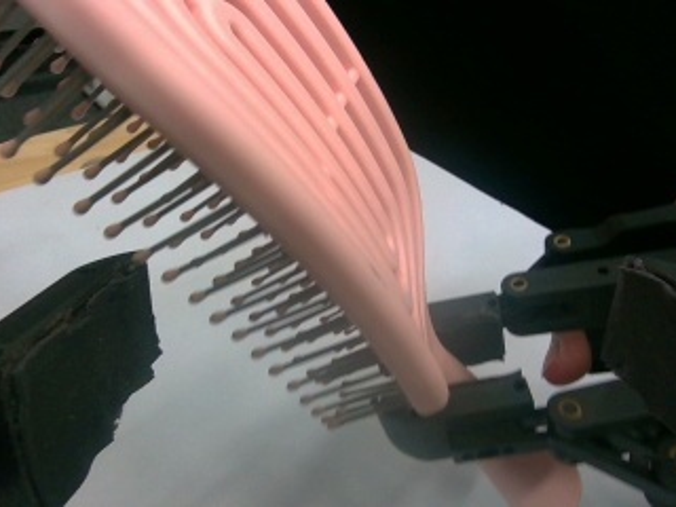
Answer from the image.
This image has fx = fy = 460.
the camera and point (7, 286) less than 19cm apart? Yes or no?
No

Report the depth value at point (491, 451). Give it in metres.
About 0.102m.

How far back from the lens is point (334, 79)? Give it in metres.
I'd estimate 0.085m.

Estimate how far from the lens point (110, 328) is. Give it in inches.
Somewhere near 3.5in.

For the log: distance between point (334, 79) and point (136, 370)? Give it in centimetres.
Roughly 7.2cm.

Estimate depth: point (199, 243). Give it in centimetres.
Somewhere near 33.0cm.

